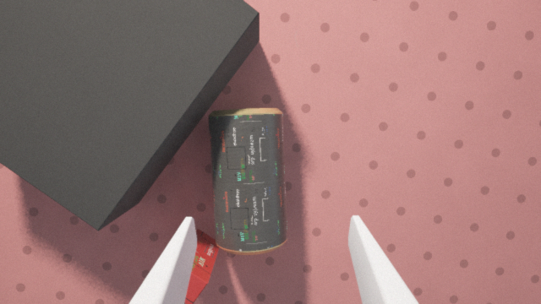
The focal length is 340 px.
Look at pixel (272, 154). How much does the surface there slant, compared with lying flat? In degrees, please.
42
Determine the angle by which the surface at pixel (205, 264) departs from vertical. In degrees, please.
0
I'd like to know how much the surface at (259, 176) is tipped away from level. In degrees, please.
18
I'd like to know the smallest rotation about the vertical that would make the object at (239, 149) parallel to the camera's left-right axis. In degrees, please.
88
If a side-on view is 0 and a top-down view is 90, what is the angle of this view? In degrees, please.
84
